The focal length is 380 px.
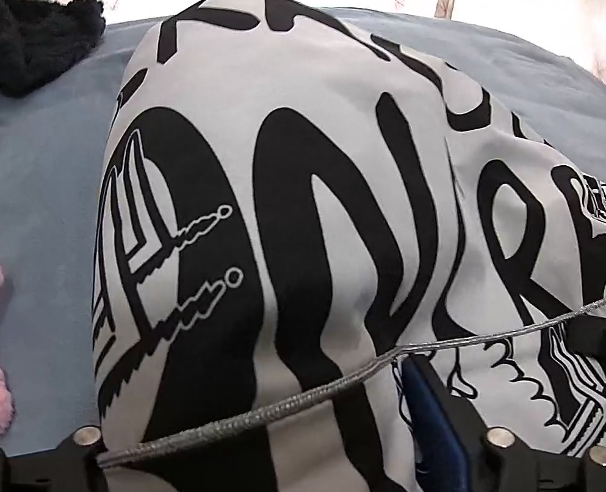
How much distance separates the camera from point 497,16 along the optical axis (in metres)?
0.746

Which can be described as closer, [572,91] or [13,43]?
[13,43]

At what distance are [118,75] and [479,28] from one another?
32.30 inches

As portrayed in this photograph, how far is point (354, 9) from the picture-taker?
712mm

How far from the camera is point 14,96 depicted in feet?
1.446

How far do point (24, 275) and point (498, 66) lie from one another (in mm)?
837

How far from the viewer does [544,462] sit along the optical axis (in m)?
0.066

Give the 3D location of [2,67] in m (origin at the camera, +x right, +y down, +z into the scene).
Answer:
(-0.489, -0.306, 0.419)

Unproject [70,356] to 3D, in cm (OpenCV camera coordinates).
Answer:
(-16.7, 7.8, 22.4)

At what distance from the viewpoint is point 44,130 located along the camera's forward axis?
15.64 inches

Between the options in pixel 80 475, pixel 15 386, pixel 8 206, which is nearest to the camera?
pixel 80 475

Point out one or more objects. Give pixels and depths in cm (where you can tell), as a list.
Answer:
- black-and-white shirt [291,219]
- blue bed [35,195]: 32.5 cm

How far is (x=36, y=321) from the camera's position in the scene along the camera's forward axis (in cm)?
23.7

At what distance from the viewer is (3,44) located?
0.428 metres

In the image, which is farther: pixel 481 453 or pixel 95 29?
pixel 95 29

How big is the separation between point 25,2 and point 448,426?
85.3 cm

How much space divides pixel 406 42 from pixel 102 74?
55.4cm

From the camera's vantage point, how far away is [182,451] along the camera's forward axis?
6.4 cm
